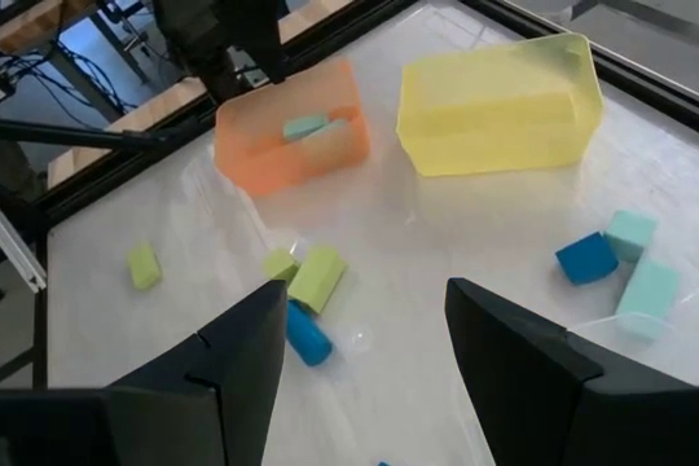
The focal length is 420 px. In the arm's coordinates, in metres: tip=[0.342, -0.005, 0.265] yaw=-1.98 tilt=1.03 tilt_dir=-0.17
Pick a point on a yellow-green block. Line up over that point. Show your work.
Yellow-green block: pixel (320, 271)
Where the gripper would land: (478, 453)
Gap right in the picture ≈ -0.118 m
Gap up in the picture ≈ 0.162 m
Picture right, in the arm's axes = (cos(yaw), sin(yaw)) = (cos(-1.98), sin(-1.98)) = (-0.398, -0.917)
Picture up, in the arm's axes = (-sin(yaw), cos(yaw)) = (0.917, -0.398)
Move = gap right * picture right + gap up * picture up = -0.118 * (-0.398, -0.917) + 0.162 * (0.917, -0.398) = (0.196, 0.044) m
Goal = tip + move = (0.342, -0.005) + (0.196, 0.044) = (0.538, 0.039) m
Distance to move = sqrt(0.196^2 + 0.044^2) = 0.201 m
Lined up to begin with (within 0.02 m)? 0.201 >= 0.02, so no
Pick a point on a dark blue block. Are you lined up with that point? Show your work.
Dark blue block: pixel (588, 259)
Where the gripper would land: (478, 453)
Gap right in the picture ≈ 0.114 m
Gap up in the picture ≈ 0.136 m
Picture right, in the arm's axes = (cos(yaw), sin(yaw)) = (cos(-1.98), sin(-1.98)) = (-0.398, -0.917)
Picture up, in the arm's axes = (-sin(yaw), cos(yaw)) = (0.917, -0.398)
Move = gap right * picture right + gap up * picture up = 0.114 * (-0.398, -0.917) + 0.136 * (0.917, -0.398) = (0.079, -0.159) m
Goal = tip + move = (0.342, -0.005) + (0.079, -0.159) = (0.421, -0.164) m
Distance to move = sqrt(0.079^2 + (-0.159)^2) = 0.178 m
Lined up (within 0.02 m)? 0.178 >= 0.02, so no
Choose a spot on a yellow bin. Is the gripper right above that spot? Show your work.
Yellow bin: pixel (501, 102)
Where the gripper would land: (478, 453)
Gap right in the picture ≈ 0.092 m
Gap up in the picture ≈ 0.355 m
Picture right, in the arm's axes = (cos(yaw), sin(yaw)) = (cos(-1.98), sin(-1.98)) = (-0.398, -0.917)
Picture up, in the arm's axes = (-sin(yaw), cos(yaw)) = (0.917, -0.398)
Move = gap right * picture right + gap up * picture up = 0.092 * (-0.398, -0.917) + 0.355 * (0.917, -0.398) = (0.289, -0.226) m
Goal = tip + move = (0.342, -0.005) + (0.289, -0.226) = (0.631, -0.231) m
Distance to move = sqrt(0.289^2 + (-0.226)^2) = 0.367 m
Lined up (within 0.02 m)? 0.367 >= 0.02, so no
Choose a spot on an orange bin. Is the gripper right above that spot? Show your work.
Orange bin: pixel (268, 163)
Where the gripper would land: (478, 453)
Gap right in the picture ≈ -0.178 m
Gap up in the picture ≈ 0.305 m
Picture right, in the arm's axes = (cos(yaw), sin(yaw)) = (cos(-1.98), sin(-1.98)) = (-0.398, -0.917)
Picture up, in the arm's axes = (-sin(yaw), cos(yaw)) = (0.917, -0.398)
Move = gap right * picture right + gap up * picture up = -0.178 * (-0.398, -0.917) + 0.305 * (0.917, -0.398) = (0.351, 0.042) m
Goal = tip + move = (0.342, -0.005) + (0.351, 0.042) = (0.693, 0.037) m
Distance to move = sqrt(0.351^2 + 0.042^2) = 0.354 m
Lined up (within 0.02 m)? 0.354 >= 0.02, so no
